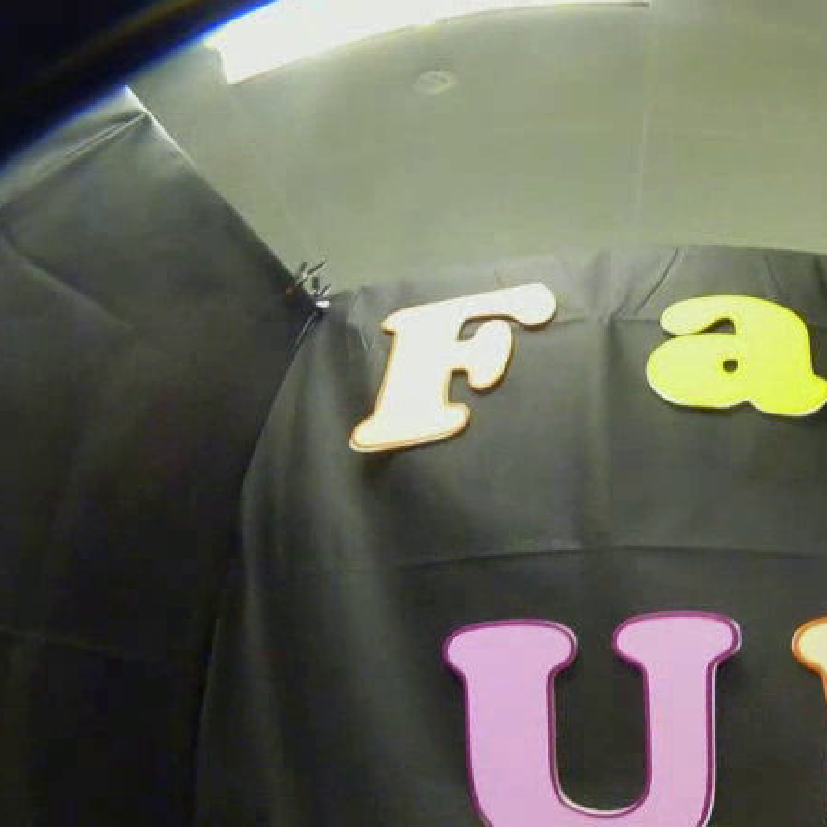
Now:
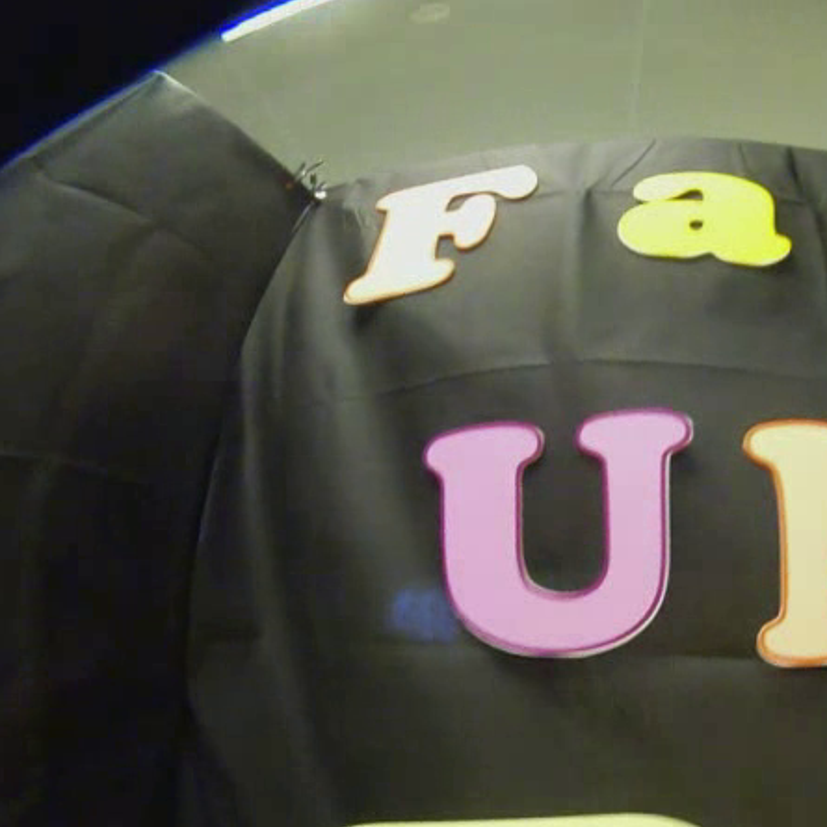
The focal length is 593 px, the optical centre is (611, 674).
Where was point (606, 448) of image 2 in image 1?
[647, 657]
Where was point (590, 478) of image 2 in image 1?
[628, 689]
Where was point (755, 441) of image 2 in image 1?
[803, 642]
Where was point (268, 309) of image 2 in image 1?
[268, 445]
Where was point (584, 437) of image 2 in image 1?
[622, 643]
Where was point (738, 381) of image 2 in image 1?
[783, 568]
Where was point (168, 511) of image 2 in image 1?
[166, 688]
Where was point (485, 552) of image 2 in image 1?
[516, 765]
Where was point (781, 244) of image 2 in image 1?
[820, 388]
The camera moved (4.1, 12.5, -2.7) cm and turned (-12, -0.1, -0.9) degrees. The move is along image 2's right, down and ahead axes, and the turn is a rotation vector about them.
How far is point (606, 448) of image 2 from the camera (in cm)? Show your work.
Match in image 1: (647, 657)
Lens distortion: too large to triangulate
Estimated depth ≈ 60.1 cm
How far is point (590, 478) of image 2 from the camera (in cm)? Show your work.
Match in image 1: (628, 689)
Lens distortion: too large to triangulate
Estimated depth ≈ 61.4 cm
